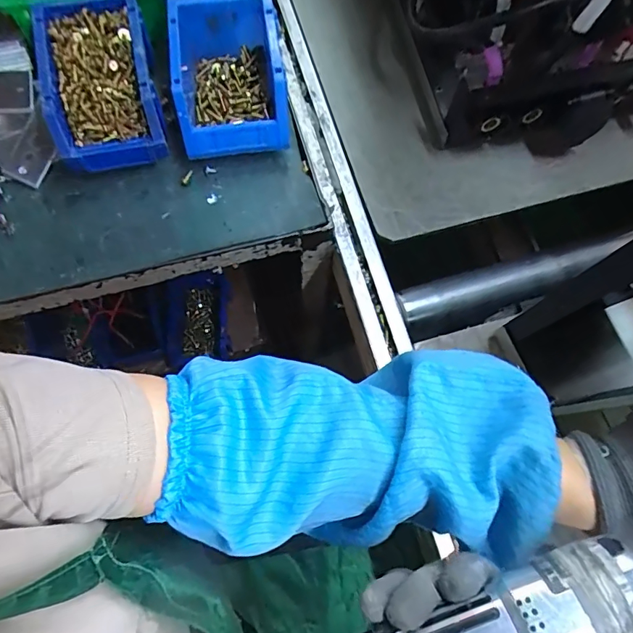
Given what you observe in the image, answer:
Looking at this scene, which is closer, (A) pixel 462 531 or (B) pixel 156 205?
(A) pixel 462 531

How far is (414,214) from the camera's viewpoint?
50.1 centimetres

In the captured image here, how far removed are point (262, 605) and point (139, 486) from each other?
0.955 ft

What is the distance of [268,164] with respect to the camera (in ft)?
1.617

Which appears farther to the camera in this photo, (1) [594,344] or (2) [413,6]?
(2) [413,6]

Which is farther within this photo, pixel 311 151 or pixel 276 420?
pixel 311 151

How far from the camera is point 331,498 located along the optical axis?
0.256 metres

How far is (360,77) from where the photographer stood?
59.0cm

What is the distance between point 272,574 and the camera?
1.472ft

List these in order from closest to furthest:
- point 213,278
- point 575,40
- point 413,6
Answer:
point 575,40 < point 413,6 < point 213,278

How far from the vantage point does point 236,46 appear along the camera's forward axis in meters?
0.531

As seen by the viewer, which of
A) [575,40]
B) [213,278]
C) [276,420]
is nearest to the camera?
[276,420]

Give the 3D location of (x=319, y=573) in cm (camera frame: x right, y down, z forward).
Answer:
(0.3, 28.4, 49.8)

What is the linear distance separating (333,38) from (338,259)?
0.338m

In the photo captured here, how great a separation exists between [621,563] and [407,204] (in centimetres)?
37.7

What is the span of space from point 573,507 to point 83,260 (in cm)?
45.5

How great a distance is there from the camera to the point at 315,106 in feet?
1.769

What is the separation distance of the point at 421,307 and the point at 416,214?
0.339 ft

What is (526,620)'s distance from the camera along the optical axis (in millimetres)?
206

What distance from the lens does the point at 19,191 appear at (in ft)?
1.531

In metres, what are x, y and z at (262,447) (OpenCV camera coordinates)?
(-0.029, 0.070, 0.242)

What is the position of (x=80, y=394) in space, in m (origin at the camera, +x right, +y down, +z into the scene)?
(-0.115, 0.038, 0.218)

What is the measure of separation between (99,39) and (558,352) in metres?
0.563
